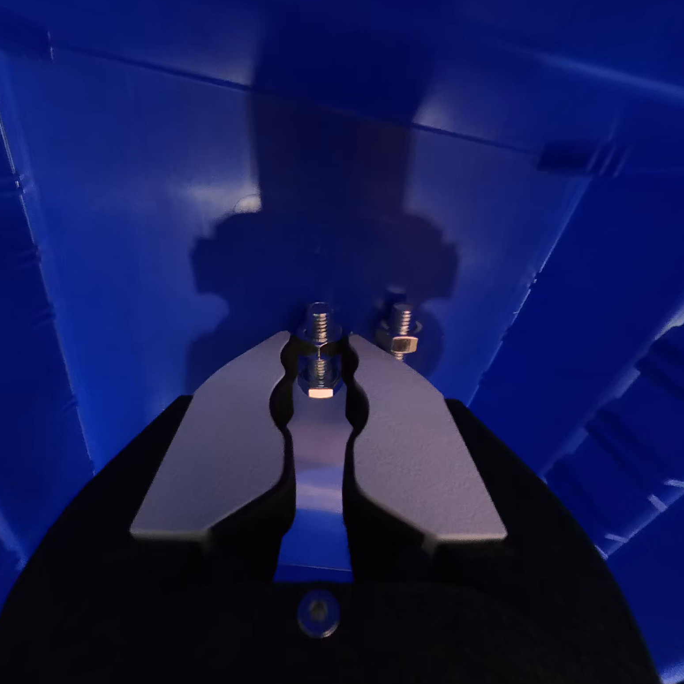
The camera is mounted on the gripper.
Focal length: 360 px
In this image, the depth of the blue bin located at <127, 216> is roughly 12.1 centimeters.
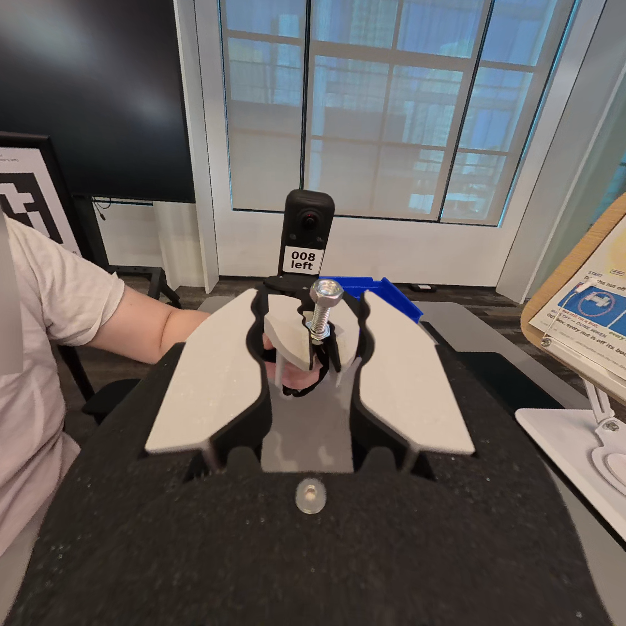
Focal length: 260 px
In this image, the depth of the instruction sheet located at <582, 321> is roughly 31.9 centimeters.
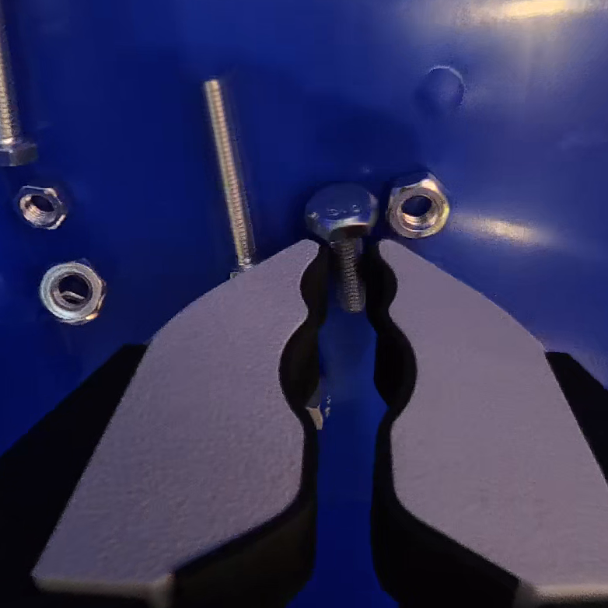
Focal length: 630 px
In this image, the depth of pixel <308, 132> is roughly 13.0 centimeters.
